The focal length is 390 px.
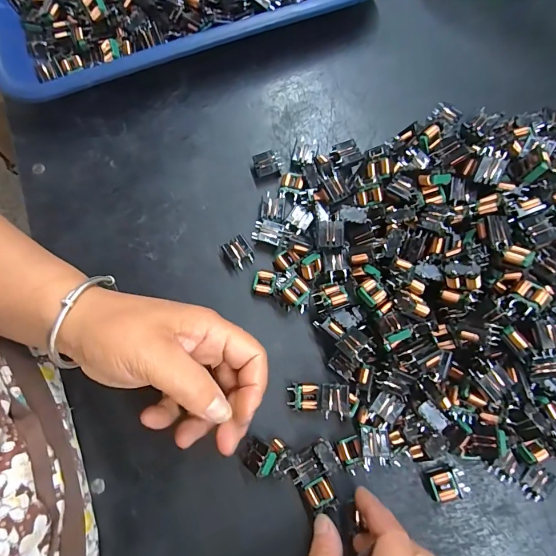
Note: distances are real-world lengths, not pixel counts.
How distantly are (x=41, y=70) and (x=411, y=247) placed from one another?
13.27 inches

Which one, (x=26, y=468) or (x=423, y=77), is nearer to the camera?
(x=26, y=468)

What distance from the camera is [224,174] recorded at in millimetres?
321

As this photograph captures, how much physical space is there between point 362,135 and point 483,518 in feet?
0.98

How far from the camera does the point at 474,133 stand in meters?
0.30

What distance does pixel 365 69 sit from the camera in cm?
34.7

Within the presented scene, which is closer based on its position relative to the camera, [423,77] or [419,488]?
[419,488]

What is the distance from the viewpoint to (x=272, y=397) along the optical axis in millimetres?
278

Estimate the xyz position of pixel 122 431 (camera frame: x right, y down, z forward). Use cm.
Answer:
(-11.2, 11.1, 27.2)

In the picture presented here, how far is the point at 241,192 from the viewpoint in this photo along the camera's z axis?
1.031ft

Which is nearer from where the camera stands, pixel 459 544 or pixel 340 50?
pixel 459 544

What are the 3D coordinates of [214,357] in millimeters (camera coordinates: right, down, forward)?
(-39, 48, 232)

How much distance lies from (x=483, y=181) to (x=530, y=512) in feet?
0.74

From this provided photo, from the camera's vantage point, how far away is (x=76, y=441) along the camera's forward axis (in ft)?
0.85

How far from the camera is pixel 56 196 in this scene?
1.014 ft

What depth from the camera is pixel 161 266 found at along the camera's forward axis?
302mm

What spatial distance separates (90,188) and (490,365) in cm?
32.2

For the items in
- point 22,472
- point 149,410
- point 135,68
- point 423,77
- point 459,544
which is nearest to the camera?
point 22,472

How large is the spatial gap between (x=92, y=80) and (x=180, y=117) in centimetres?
7.2

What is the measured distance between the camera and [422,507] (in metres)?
0.27

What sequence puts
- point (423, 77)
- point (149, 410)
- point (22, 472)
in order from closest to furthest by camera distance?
1. point (22, 472)
2. point (149, 410)
3. point (423, 77)

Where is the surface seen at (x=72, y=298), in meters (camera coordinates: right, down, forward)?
(-0.118, 0.012, 0.216)

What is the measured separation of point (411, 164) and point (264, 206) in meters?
0.11
